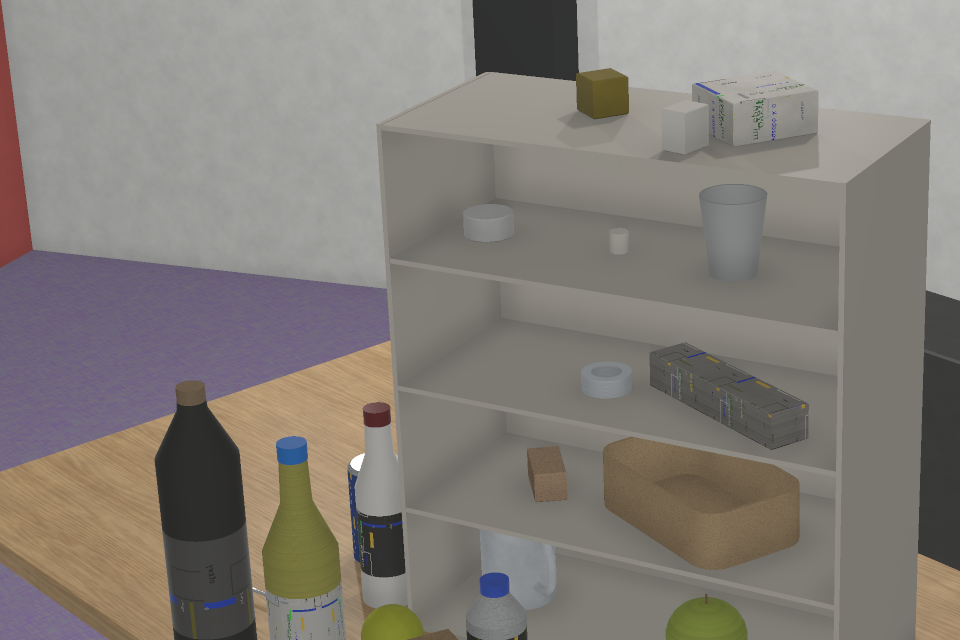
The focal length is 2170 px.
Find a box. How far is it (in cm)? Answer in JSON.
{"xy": [547, 474], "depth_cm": 230.2}
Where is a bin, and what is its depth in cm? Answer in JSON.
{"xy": [704, 492], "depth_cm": 230.9}
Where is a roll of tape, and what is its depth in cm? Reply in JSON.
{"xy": [606, 380], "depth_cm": 220.3}
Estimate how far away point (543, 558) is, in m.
2.37
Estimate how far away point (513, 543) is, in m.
2.35
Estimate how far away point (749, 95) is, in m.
2.05
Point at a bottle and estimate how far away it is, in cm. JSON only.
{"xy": [204, 524], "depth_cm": 223.7}
